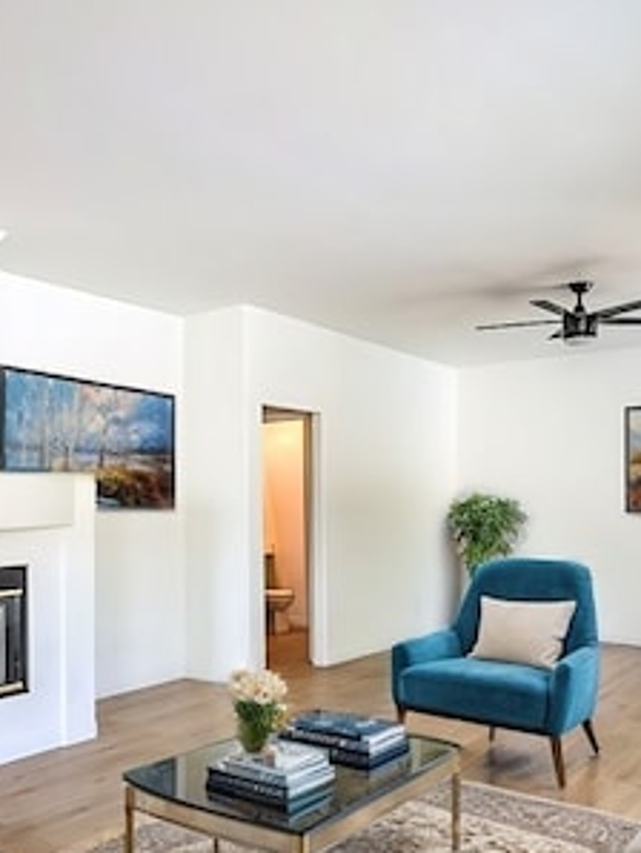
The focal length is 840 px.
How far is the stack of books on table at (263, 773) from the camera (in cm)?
243.3
